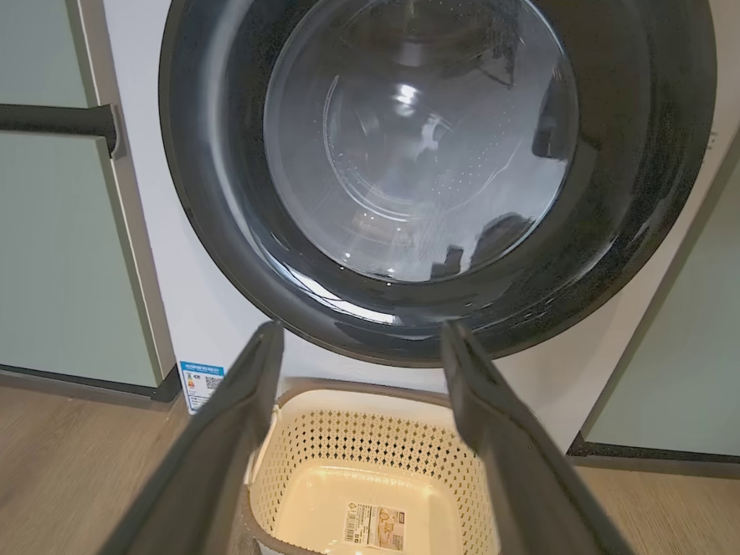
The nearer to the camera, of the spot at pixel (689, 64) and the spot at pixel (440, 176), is the spot at pixel (689, 64).
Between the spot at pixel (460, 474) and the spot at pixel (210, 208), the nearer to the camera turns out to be the spot at pixel (210, 208).
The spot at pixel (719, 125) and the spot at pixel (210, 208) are 0.49 m apart.
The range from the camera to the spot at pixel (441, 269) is 0.46 m.
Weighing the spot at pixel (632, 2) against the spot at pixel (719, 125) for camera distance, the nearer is the spot at pixel (632, 2).
